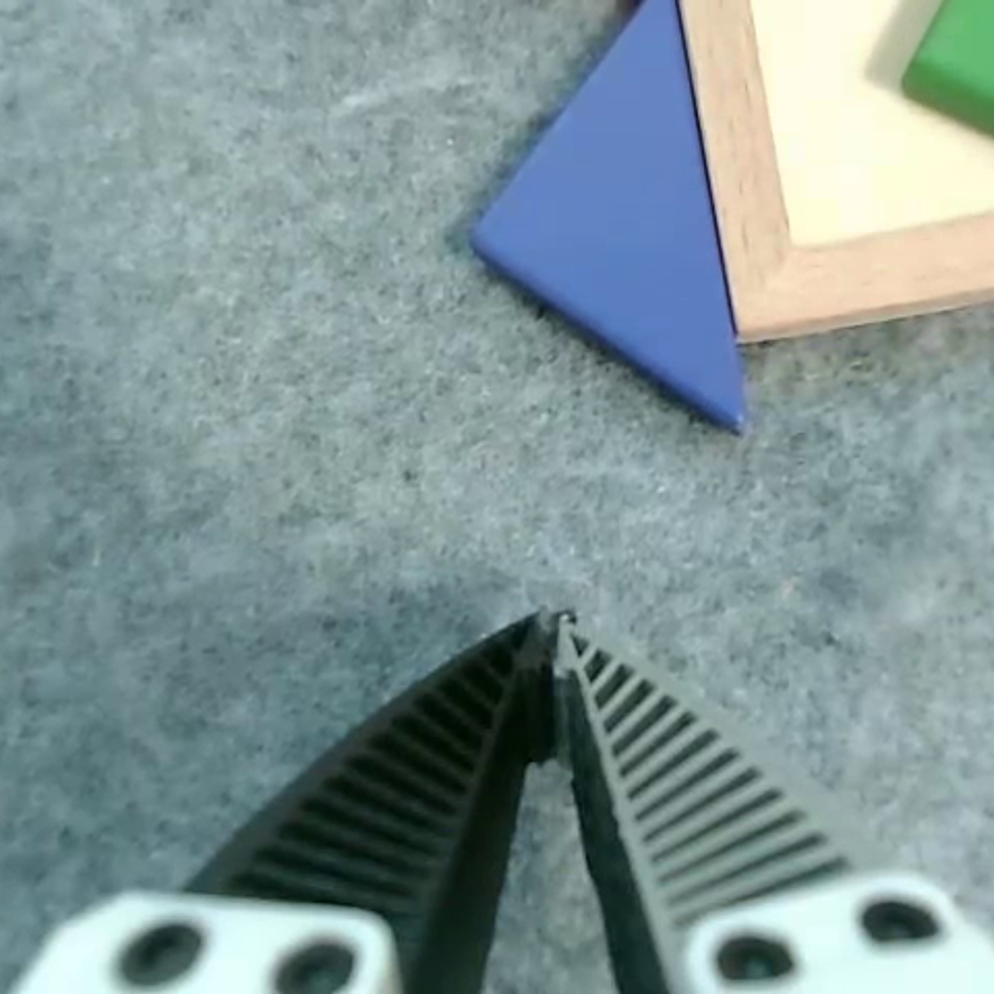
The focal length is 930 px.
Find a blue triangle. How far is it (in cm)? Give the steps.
Position in the image: (603, 228)
Opposite edges: (479, 253), (711, 211)
Span in the image = √((711 − 479)² + (253 − 211)²) = 236 px
Real span ≈ 3.2 cm
Depth = focal length × real span ÷ span in the image = 930 × 3.2 ÷ 236 = 12.6 cm
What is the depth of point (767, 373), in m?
0.13
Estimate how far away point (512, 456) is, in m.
0.14
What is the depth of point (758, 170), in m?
0.13
